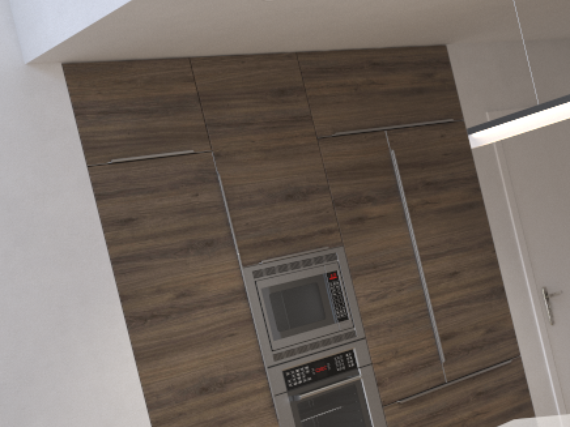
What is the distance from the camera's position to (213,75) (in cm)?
495

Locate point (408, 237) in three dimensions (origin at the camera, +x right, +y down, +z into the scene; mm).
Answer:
(590, 112, 5510)

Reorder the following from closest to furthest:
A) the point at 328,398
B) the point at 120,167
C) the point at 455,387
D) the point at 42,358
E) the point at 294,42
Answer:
1. the point at 42,358
2. the point at 120,167
3. the point at 294,42
4. the point at 455,387
5. the point at 328,398

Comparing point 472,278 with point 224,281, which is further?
point 472,278

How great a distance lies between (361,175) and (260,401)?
1.23 metres

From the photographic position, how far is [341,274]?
519 cm

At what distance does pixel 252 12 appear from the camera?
14.4 feet

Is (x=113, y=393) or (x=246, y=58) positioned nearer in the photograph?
(x=113, y=393)

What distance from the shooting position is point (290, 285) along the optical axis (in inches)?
335

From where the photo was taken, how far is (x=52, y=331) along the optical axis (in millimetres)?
4239

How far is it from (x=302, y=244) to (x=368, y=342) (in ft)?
1.81

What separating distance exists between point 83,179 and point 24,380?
0.80 meters

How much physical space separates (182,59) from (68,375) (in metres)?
1.41

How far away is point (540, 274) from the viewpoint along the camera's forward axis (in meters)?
6.10

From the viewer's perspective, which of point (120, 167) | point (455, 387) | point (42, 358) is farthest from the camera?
point (455, 387)

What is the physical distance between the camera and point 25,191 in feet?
14.1

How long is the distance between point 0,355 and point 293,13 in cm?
168

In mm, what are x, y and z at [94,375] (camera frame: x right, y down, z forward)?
(-694, 596, 4302)

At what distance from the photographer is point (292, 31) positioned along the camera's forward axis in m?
4.86

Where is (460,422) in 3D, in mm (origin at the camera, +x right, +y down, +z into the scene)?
(845, 1007, 5490)

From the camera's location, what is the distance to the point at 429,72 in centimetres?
585

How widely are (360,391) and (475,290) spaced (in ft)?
9.82

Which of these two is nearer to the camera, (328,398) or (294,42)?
(294,42)
